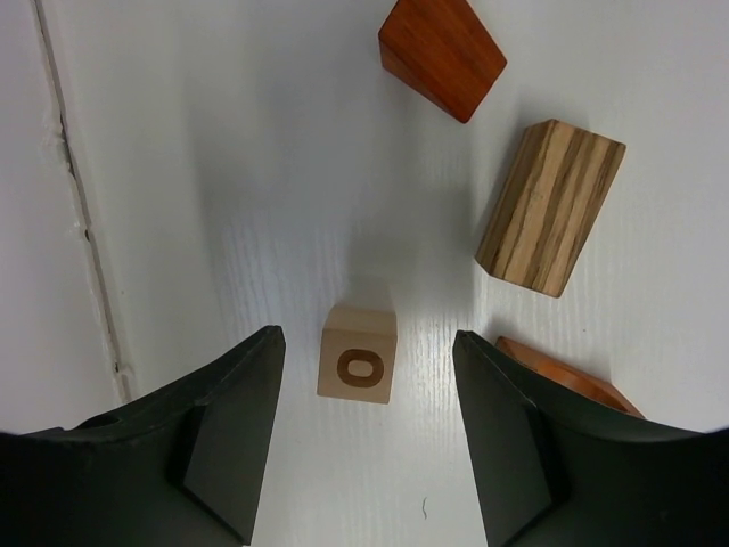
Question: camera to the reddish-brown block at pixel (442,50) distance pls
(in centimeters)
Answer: ~15.7cm

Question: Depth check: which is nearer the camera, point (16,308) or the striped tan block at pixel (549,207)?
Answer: the striped tan block at pixel (549,207)

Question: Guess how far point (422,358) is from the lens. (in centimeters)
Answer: ~20.8cm

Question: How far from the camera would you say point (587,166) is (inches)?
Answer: ~6.2in

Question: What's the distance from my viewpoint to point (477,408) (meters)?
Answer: ~0.120m

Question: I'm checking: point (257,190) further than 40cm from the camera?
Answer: no

